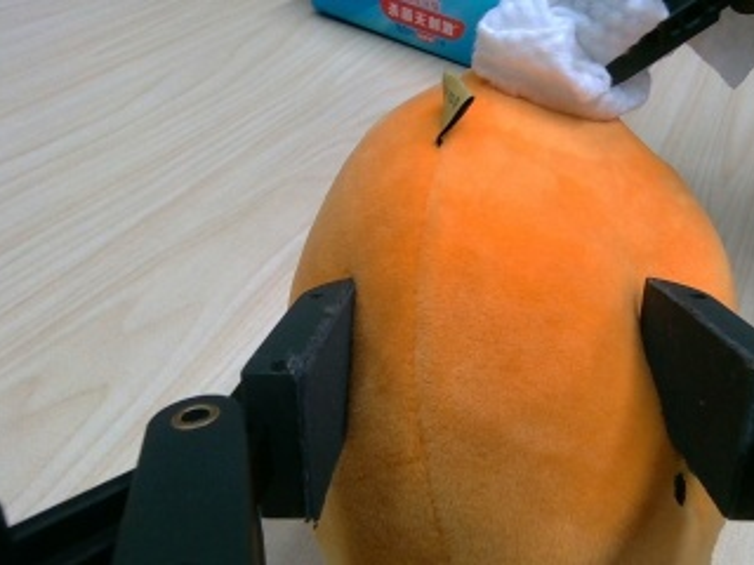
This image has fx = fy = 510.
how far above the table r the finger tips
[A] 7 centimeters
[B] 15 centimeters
A
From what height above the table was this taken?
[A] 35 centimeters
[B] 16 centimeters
B
